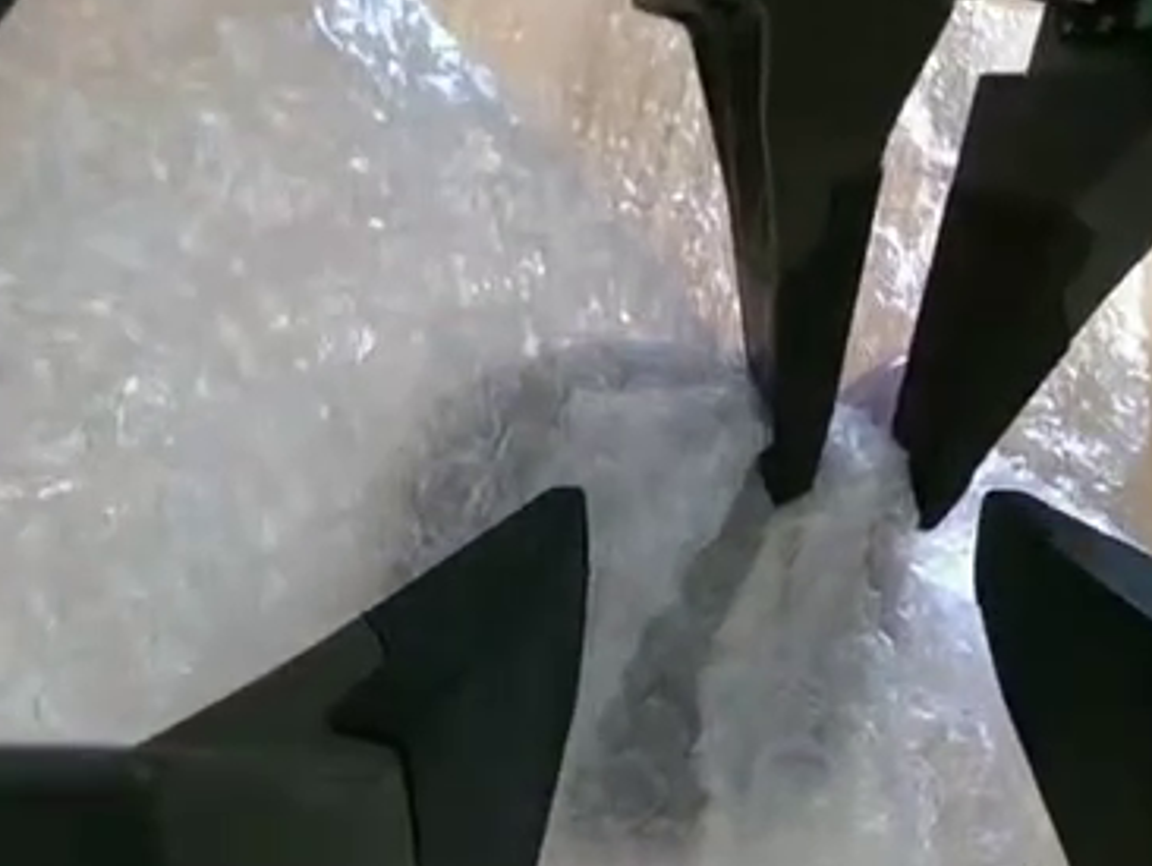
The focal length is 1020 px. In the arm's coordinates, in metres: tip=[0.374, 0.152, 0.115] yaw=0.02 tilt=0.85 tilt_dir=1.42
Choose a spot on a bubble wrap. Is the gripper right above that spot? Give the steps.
Bubble wrap: at (823, 508)
Going straight down, the gripper lands at: (659, 722)
Gap right in the picture ≈ 0.012 m
Gap up in the picture ≈ 0.018 m
Picture right, in the arm's axes = (cos(yaw), sin(yaw)) = (cos(0.02), sin(0.02)) = (1.000, 0.020)
Picture up, in the arm's axes = (-sin(yaw), cos(yaw)) = (-0.020, 1.000)
Move = gap right · picture right + gap up · picture up = 0.012 · (1.000, 0.020) + 0.018 · (-0.020, 1.000) = (0.012, 0.018) m
Goal = tip + move = (0.374, 0.152) + (0.012, 0.018) = (0.386, 0.170) m
Length of the move = √(0.012² + 0.018²) = 0.022 m
Lined up (within 0.02 m)? 0.022 ≥ 0.02, so no
